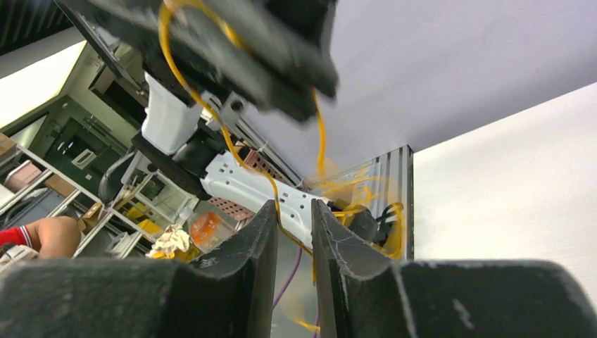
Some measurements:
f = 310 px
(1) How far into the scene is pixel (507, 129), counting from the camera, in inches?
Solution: It's 20.3 inches away.
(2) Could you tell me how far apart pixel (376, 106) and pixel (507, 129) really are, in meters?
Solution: Estimated: 0.235 meters.
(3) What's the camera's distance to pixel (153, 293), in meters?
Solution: It's 0.034 meters away.
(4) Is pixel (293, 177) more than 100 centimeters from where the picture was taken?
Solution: Nope
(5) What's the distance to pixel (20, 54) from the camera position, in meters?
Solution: It's roughly 3.163 meters from the lens.
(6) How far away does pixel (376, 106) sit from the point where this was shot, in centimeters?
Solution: Somewhere near 63.6 centimeters.
